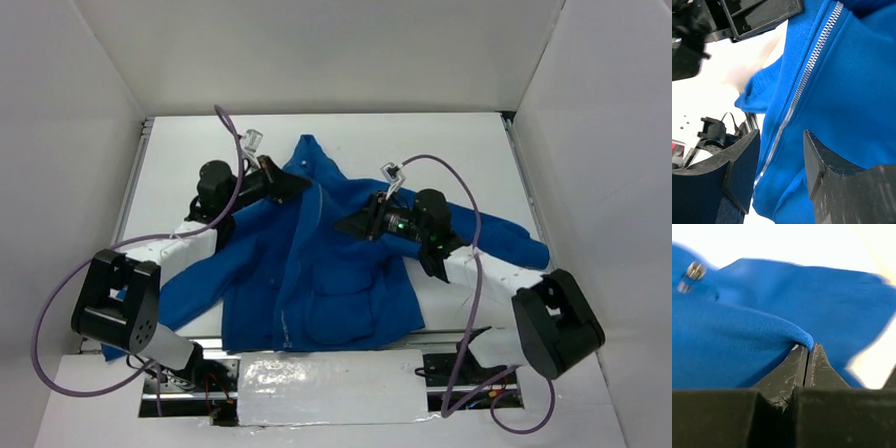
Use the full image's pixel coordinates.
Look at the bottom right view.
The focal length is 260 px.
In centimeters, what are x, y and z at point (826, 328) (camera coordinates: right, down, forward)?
(7.3, -1.2, 43.8)

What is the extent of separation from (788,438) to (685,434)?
3.3 centimetres

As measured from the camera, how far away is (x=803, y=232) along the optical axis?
0.613 meters

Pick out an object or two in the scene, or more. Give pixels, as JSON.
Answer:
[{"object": "silver snap", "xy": [693, 273]}]

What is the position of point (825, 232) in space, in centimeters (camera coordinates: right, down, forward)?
(11.5, -28.7, 68.5)

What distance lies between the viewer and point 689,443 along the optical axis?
3.3 centimetres

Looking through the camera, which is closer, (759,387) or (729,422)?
(729,422)

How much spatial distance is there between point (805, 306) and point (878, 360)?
0.796 feet

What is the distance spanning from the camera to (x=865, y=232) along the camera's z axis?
705mm

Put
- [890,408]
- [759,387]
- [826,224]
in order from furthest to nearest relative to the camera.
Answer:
1. [826,224]
2. [759,387]
3. [890,408]

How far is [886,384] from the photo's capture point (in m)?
0.234

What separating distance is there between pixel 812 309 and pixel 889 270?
400 millimetres

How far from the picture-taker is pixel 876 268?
734mm

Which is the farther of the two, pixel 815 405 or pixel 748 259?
pixel 748 259

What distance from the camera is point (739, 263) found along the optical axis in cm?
42.7

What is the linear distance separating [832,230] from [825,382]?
2.337ft

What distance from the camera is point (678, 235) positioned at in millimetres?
398

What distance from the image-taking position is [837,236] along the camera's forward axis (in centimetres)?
71.3
